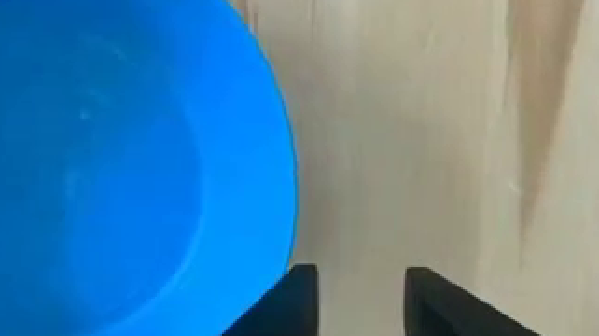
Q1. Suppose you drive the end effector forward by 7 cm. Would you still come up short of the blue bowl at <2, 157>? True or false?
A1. false

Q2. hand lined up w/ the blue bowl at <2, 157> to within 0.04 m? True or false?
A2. false

